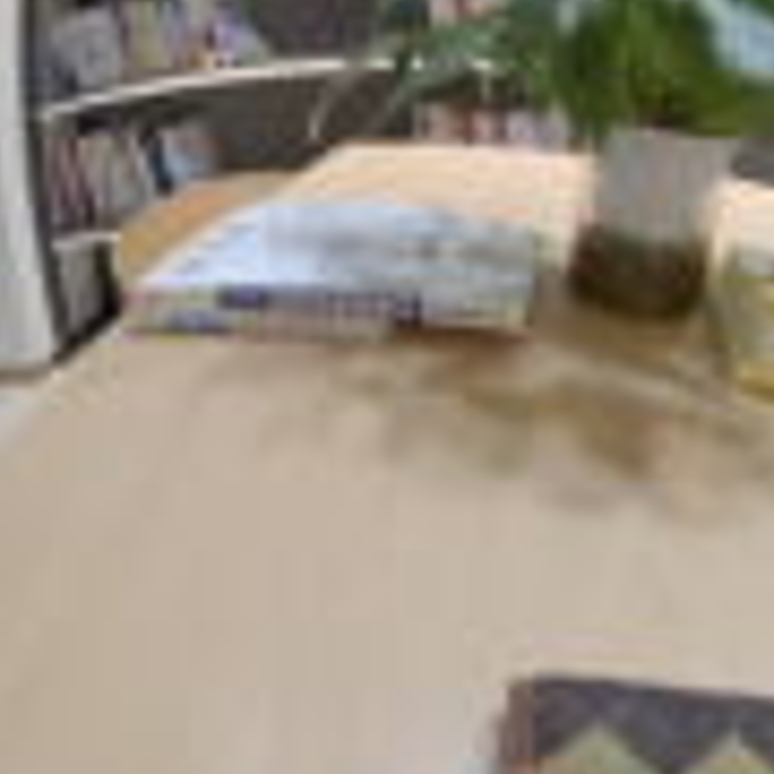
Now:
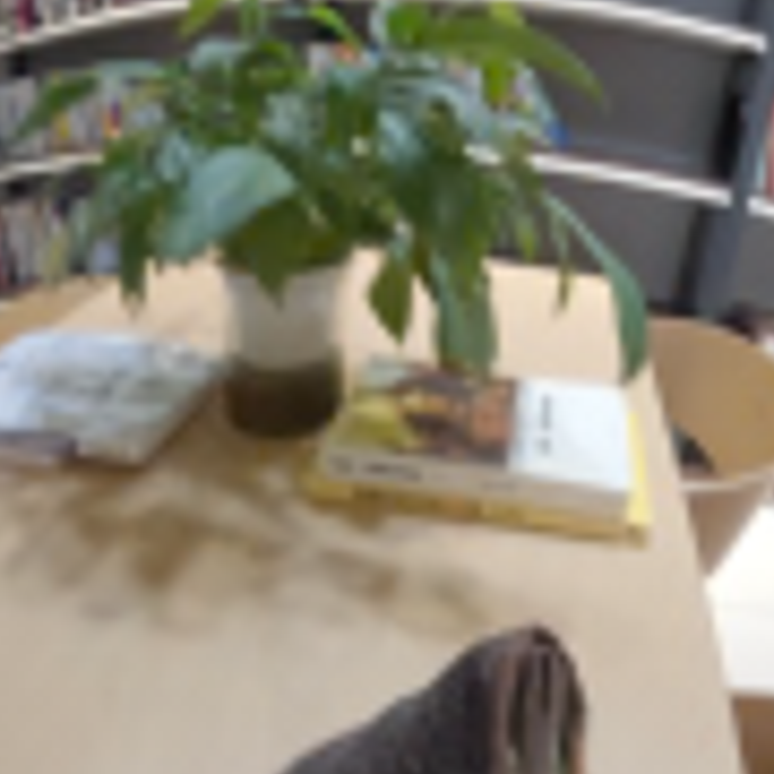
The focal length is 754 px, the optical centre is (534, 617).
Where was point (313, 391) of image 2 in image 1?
[684, 273]
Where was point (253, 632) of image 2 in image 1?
out of view
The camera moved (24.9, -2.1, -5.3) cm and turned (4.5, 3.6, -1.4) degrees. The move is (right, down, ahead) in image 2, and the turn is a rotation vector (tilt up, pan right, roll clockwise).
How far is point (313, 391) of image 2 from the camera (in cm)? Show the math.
In image 1: (684, 273)
Lens distortion: too large to triangulate
Depth by eye: about 53.9 cm
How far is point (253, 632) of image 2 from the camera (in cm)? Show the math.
In image 1: out of view, so can't triangulate
Depth by eye: about 39.4 cm
